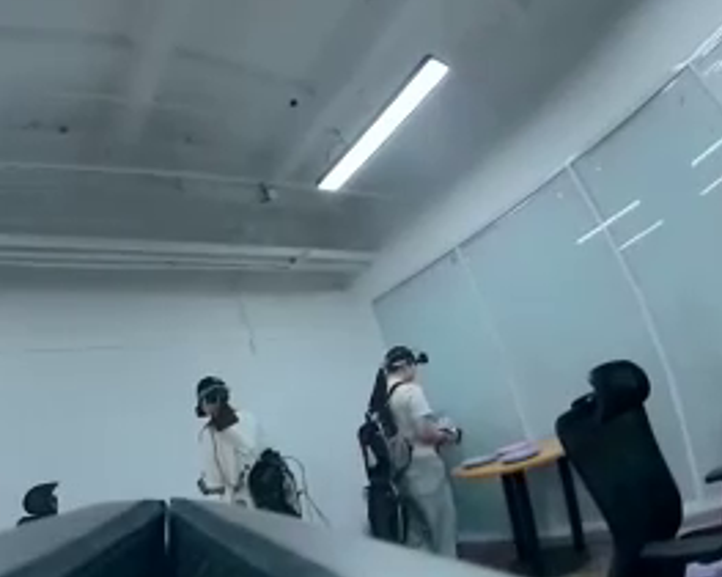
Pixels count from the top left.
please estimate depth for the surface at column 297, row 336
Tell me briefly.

The distance from the camera to the surface at column 297, row 336 is 12.4 ft.

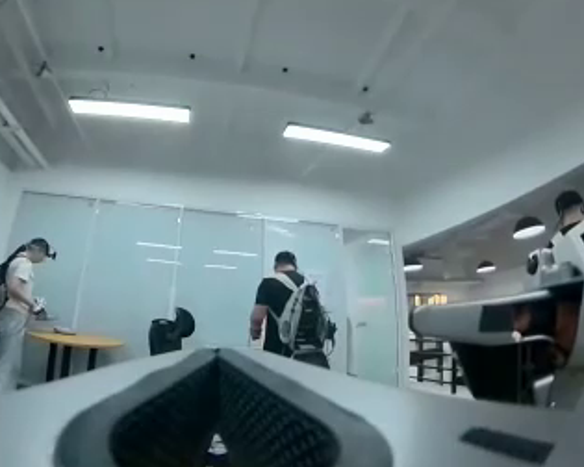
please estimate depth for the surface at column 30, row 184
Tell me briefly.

The distance from the camera to the surface at column 30, row 184 is 7.9 ft.

